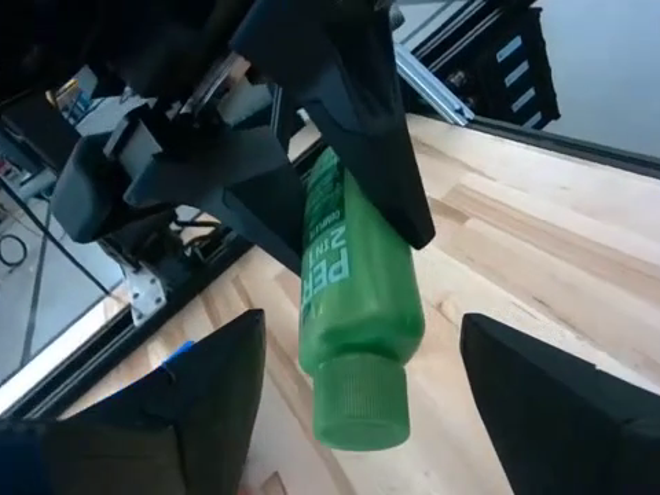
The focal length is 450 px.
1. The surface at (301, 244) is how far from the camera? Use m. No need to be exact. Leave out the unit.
0.14
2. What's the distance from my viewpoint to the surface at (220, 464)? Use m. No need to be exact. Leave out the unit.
0.08
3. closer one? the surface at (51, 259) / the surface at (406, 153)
surface at (406, 153)
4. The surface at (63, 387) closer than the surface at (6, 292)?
Yes.
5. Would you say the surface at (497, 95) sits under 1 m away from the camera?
Yes.
